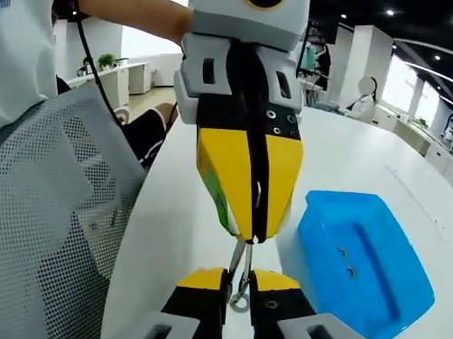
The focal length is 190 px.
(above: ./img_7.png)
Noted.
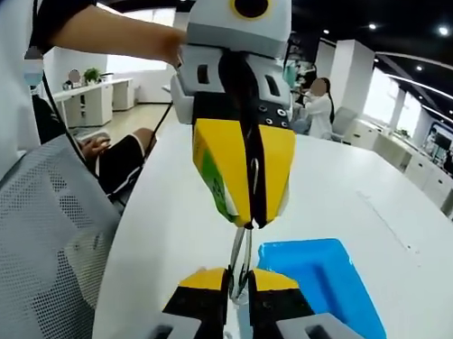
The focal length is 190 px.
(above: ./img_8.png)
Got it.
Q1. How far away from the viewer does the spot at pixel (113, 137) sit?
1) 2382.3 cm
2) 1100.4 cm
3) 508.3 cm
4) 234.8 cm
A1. 4) 234.8 cm

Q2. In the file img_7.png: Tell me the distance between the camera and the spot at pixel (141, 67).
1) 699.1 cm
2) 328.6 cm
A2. 2) 328.6 cm

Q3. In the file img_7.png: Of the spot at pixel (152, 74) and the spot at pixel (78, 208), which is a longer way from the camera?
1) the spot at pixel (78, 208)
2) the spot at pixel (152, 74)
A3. 2) the spot at pixel (152, 74)

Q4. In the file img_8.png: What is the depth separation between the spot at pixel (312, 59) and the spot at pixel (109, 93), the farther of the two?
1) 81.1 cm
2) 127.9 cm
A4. 2) 127.9 cm

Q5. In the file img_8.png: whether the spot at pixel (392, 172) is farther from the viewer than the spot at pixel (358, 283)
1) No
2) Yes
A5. 2) Yes

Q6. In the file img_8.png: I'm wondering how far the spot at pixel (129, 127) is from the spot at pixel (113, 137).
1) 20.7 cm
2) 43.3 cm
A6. 2) 43.3 cm

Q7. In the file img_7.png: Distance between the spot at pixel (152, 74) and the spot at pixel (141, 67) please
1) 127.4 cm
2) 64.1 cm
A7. 2) 64.1 cm

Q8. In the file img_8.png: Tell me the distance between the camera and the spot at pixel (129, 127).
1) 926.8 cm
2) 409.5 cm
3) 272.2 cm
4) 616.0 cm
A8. 3) 272.2 cm

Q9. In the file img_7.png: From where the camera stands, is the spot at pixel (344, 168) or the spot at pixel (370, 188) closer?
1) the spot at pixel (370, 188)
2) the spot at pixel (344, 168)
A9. 1) the spot at pixel (370, 188)

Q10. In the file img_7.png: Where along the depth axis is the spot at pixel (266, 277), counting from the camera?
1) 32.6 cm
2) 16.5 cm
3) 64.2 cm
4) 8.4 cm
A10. 4) 8.4 cm

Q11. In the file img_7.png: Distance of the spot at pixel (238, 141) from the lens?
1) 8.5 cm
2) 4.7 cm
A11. 1) 8.5 cm

